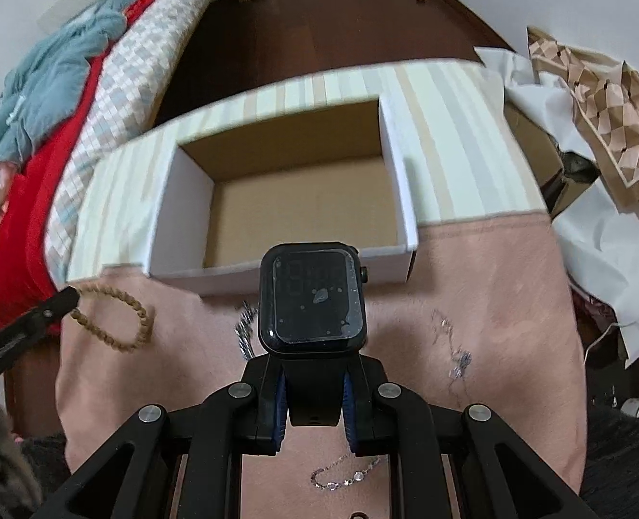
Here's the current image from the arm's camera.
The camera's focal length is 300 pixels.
How far is point (339, 333) from where the picture was taken? No need to be exact.
approximately 0.08 m

Between point (343, 400) and point (180, 212), what's the distance? No need to be exact.
approximately 0.20 m

Is point (180, 212) in front of point (199, 282), as seen from the camera? Reply YES or NO.
NO

does point (343, 400) exceed 0.13 m in distance from the camera
Reply YES or NO.
NO

Judging from the image, how far is point (199, 282) from point (339, 333)? No need to be exact.
approximately 0.15 m

Quick one: point (384, 403) or point (329, 499), which is farther out from the camera?
point (329, 499)

What depth does the camera see point (86, 271) at? No need to be exact.
approximately 0.30 m

